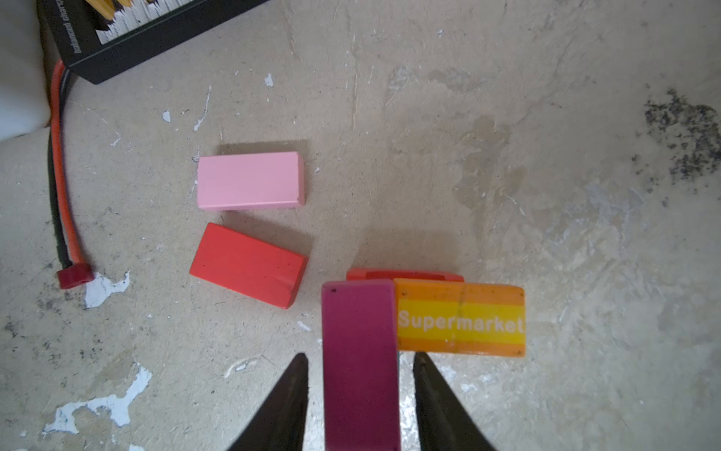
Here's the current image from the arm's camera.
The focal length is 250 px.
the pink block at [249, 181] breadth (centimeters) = 3.1
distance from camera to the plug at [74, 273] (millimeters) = 153
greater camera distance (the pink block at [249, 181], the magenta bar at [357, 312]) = pink block
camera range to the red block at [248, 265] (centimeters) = 14.6
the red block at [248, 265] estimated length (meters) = 0.062
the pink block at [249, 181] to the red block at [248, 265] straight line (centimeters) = 4.6
